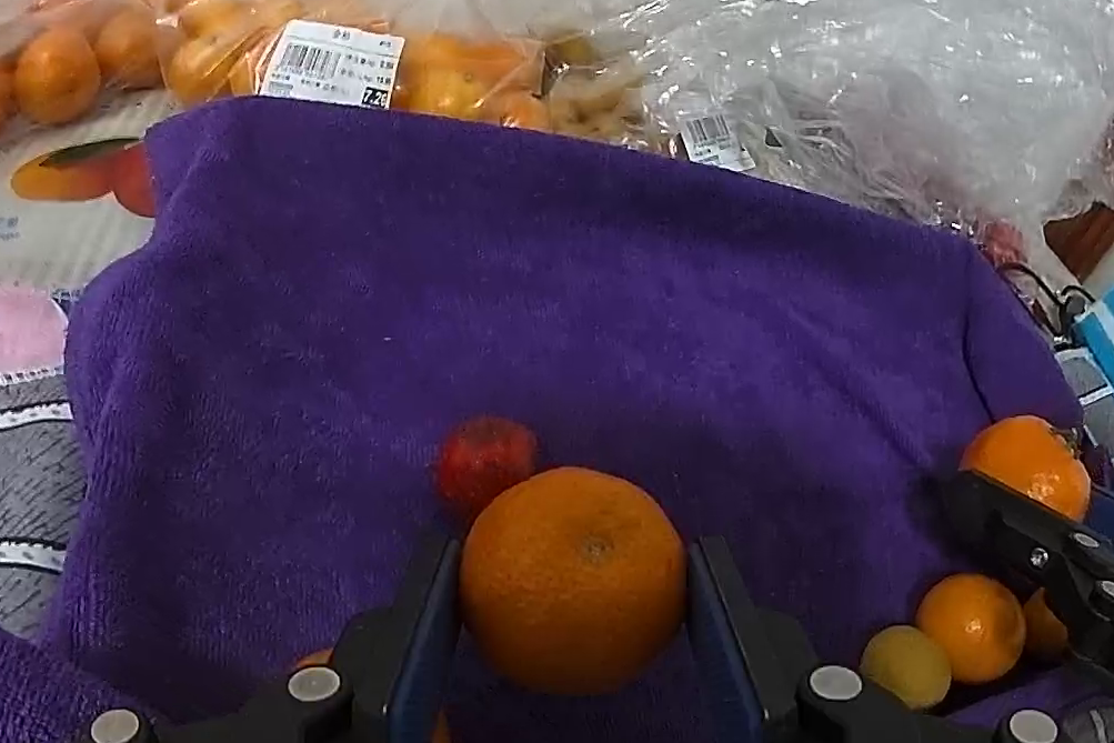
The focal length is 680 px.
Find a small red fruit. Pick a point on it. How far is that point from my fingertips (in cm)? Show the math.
Where the fingertips would meet: at (570, 559), depth ≈ 13.1 cm
Small red fruit: at (487, 454), depth ≈ 14.6 cm
Forward = object depth - fingertip depth = 14.6 - 13.1 = 1.5 cm
Right of the fingertips ≈ -1.8 cm
Down from the fingertips ≈ -1.9 cm
Distance = sqrt(forward^2 + right^2 + down^2) = sqrt(1.5^2 + (-1.8)^2 + (-1.9)^2) = 3.0 cm
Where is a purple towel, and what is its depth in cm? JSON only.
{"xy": [345, 284], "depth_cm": 18.3}
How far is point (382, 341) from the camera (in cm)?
18.1
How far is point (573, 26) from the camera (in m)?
0.270
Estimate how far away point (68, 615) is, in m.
0.081
